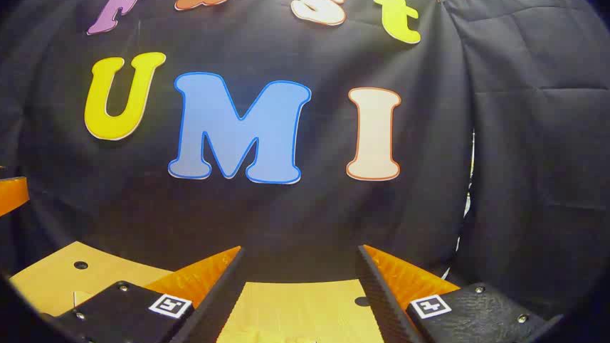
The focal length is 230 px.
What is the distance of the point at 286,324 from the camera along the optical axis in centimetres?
41.8

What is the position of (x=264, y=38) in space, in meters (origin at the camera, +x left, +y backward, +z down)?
(0.134, -0.618, -0.490)

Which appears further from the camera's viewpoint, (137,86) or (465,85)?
(465,85)

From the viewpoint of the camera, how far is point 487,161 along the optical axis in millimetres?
564

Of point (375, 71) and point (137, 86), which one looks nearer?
point (137, 86)

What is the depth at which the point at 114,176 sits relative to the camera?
52.7 centimetres

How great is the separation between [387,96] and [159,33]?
0.849m

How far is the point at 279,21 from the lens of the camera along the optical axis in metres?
0.626

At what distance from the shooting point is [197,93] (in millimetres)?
558

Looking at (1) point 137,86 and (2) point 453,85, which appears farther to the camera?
(2) point 453,85

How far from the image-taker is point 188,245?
0.594 metres

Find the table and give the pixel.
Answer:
[332,319]

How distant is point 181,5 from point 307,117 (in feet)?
2.467

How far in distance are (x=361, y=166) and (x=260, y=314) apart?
1.786 ft

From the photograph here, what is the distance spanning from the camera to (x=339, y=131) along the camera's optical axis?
658 mm

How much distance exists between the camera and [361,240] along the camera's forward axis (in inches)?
26.83

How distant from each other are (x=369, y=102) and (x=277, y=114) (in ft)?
0.956

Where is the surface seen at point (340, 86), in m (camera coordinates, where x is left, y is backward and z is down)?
(-0.112, -0.659, -0.299)
